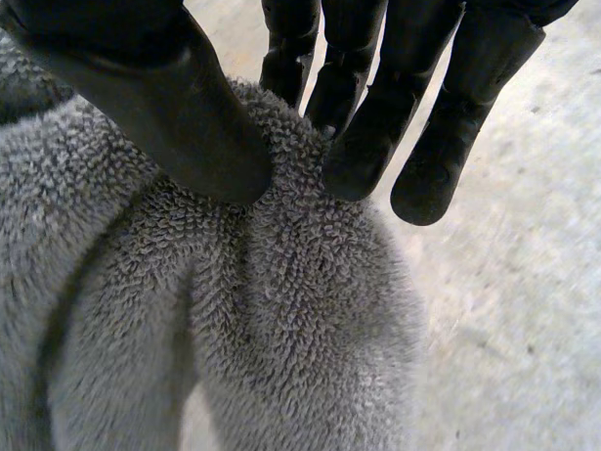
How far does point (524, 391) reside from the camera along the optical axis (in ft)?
1.66

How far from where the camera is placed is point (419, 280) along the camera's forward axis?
1.885ft

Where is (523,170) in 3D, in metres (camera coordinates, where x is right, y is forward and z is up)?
(0.354, 0.609, 0.087)

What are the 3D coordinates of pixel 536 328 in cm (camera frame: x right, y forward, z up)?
(32.5, 53.0, -14.2)

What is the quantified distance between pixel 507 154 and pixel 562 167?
8.2cm

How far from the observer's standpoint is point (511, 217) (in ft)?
1.92

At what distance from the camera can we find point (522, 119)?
63.8 cm

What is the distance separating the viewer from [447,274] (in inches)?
22.48

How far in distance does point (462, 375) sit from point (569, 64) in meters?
0.56

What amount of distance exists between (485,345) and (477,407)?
0.08 m

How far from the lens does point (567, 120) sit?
627mm

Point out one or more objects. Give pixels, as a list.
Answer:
- towel (264, 334)

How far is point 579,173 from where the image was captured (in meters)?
0.59

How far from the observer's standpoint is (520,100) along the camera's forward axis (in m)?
0.65

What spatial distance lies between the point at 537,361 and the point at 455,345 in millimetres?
106
